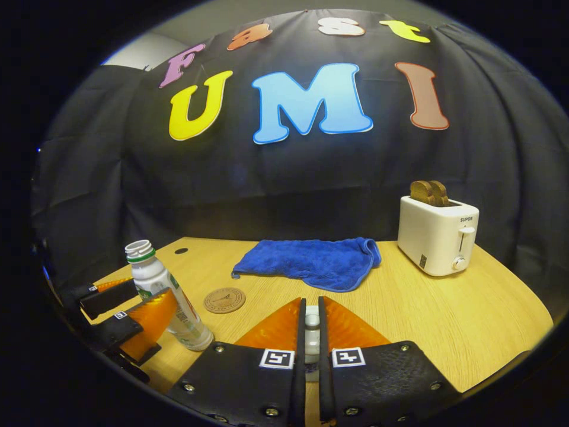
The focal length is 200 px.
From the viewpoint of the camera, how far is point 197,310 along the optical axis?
0.31 metres

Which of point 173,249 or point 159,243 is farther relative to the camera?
point 159,243

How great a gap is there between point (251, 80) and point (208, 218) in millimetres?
619

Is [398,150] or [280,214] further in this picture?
[280,214]

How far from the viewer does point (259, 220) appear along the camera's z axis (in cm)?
65.3

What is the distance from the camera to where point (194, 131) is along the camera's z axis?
60.4cm

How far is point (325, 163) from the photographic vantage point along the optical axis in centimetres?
54.0

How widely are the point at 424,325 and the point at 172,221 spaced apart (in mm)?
951

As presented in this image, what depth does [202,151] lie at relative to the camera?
63.5 centimetres

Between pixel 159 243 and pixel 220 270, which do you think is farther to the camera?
pixel 159 243

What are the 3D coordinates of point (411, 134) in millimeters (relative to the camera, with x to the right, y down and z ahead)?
(381, -284, 441)

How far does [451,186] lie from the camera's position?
1.438ft

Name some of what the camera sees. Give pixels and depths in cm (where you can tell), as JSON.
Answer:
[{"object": "white toaster", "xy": [438, 234], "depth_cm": 26.9}, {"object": "bottle", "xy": [158, 287], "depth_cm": 16.4}, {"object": "table", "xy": [459, 321]}, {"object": "blue cloth", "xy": [311, 260], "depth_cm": 43.8}, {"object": "round brown coaster", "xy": [224, 299], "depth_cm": 34.1}]

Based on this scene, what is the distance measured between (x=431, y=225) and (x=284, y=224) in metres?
0.45

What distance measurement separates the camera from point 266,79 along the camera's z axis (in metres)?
0.51

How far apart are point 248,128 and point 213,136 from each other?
14.2 centimetres

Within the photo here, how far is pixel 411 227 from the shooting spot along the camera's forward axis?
1.271 feet

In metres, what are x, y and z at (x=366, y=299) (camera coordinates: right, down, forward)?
(0.146, 0.180, 0.290)
